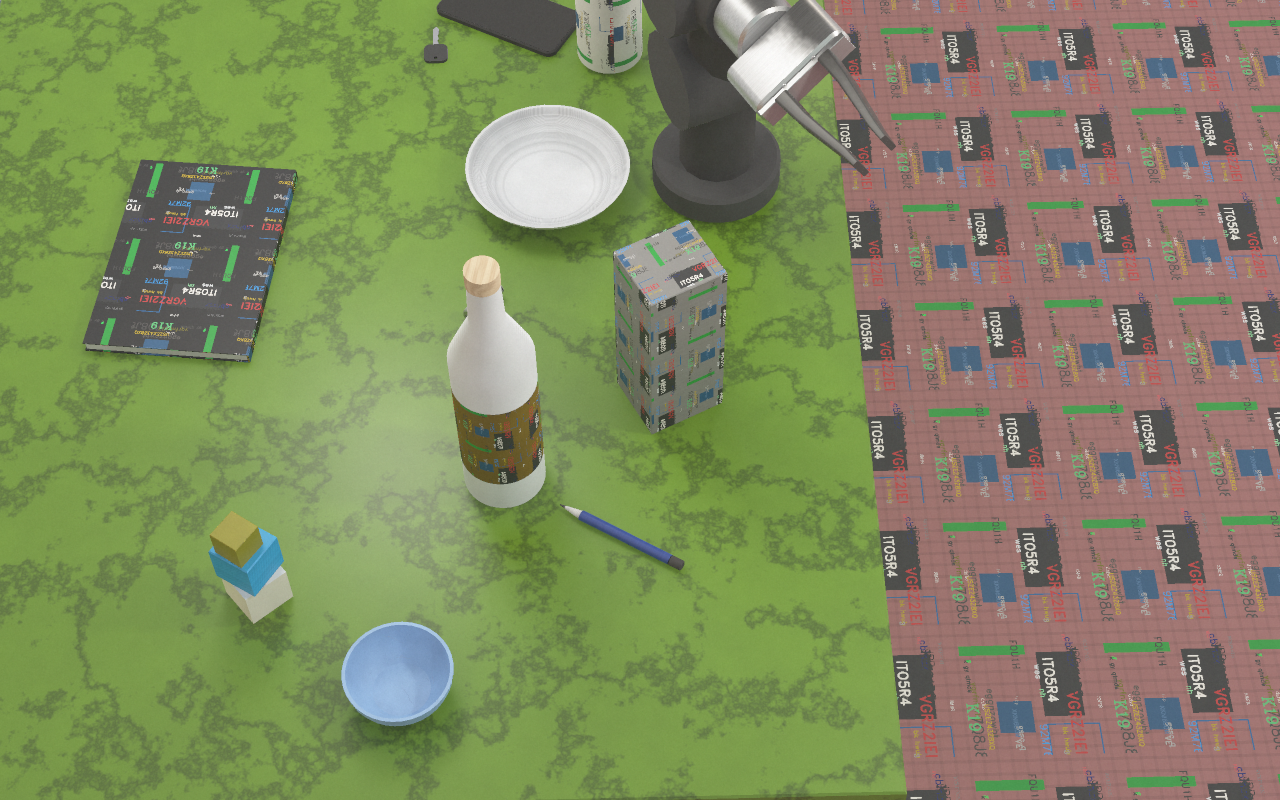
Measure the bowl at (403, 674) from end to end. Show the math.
Physical size ≈ 9.4 cm
Edges: (342, 674), (452, 674)
Size in pixels = 452 - 342 = 110 px
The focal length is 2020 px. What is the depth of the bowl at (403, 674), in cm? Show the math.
Depth = focal length × physical size / size in pixels = 2020 × 9.4 / 110 = 172.6 cm
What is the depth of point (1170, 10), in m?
3.381
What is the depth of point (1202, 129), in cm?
322.5
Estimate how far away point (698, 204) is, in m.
2.028
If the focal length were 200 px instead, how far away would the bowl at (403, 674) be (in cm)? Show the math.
Depth = focal length × physical size / size in pixels = 200 × 9.4 / 110 = 17.1 cm
